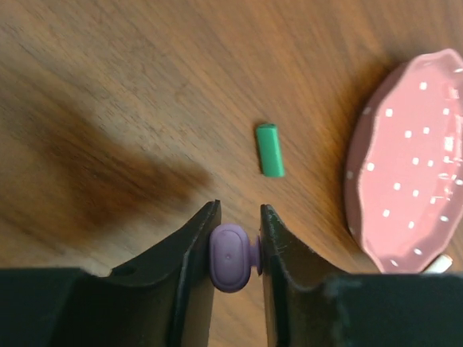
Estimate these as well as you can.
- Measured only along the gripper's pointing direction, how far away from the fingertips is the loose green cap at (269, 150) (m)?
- The loose green cap at (269, 150) is 0.042 meters ahead.
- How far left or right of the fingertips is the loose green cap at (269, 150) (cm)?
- 1.6 centimeters to the right or so.
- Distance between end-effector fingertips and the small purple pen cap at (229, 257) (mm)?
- Roughly 40 millimeters.
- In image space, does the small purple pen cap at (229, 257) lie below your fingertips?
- Yes.
